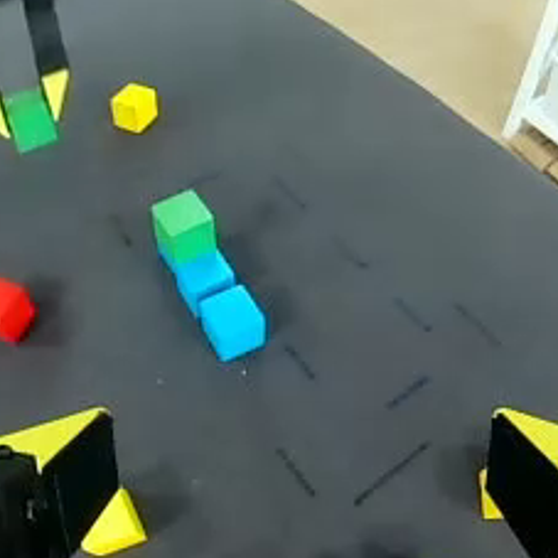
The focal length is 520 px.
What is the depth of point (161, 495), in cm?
25.3
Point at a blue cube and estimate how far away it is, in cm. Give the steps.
Position in the image: (232, 315)
Endpoints: (219, 293), (248, 352)
Apparent span = √((248 − 219)² + (352 − 293)²) = 66 px
True span ≈ 4.0 cm
Depth = focal length × true span / apparent span = 520 × 4.0 / 66 = 31.5 cm
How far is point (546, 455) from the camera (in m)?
0.083
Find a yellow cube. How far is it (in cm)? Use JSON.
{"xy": [133, 104], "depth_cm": 43.3}
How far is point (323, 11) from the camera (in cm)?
219.8
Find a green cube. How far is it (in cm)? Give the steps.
Position in the image: (183, 222)
Endpoints: (171, 196), (196, 258)
Apparent span = √((196 − 171)² + (258 − 196)²) = 67 px
True span ≈ 4.2 cm
Depth = focal length × true span / apparent span = 520 × 4.2 / 67 = 32.6 cm
